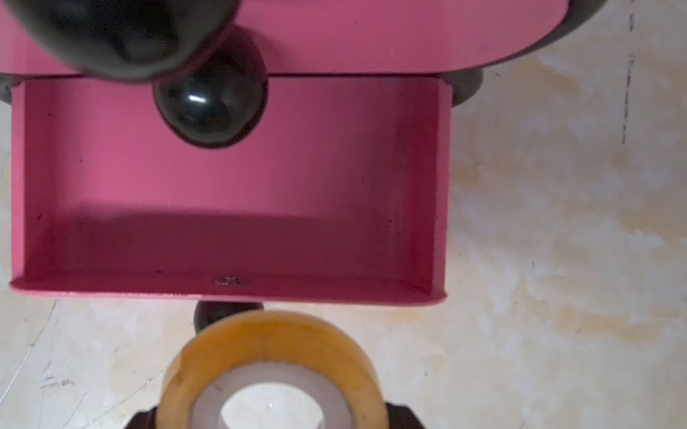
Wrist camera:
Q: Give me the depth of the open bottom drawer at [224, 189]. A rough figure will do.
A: 18 cm, roughly.
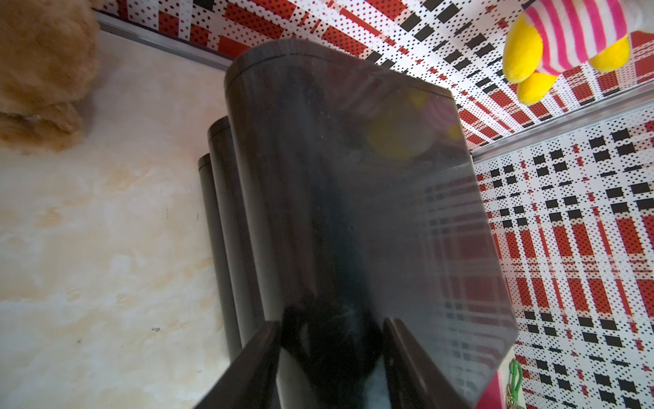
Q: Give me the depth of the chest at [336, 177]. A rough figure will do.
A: 11 cm, roughly.
